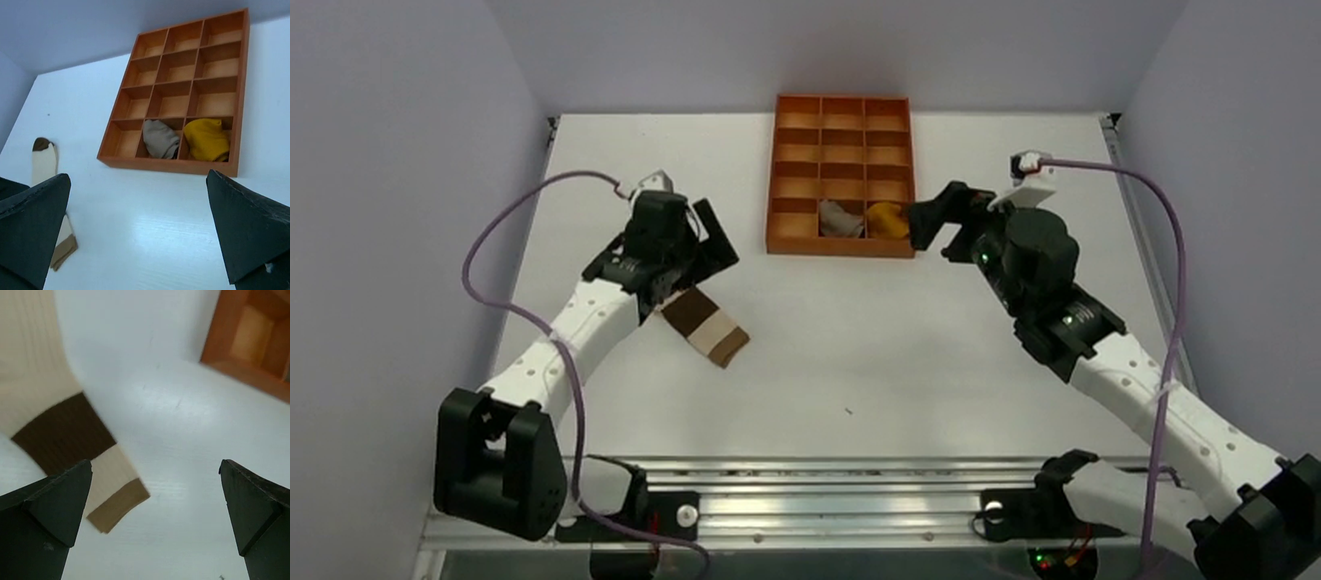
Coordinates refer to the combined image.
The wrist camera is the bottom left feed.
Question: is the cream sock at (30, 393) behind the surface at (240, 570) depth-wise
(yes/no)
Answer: no

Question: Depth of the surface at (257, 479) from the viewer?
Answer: 10.1 centimetres

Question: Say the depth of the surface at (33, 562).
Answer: 8.9 centimetres

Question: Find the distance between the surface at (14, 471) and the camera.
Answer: 24.4 centimetres

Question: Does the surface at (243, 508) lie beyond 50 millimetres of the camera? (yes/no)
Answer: yes

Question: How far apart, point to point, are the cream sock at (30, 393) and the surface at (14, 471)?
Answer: 7.9 centimetres

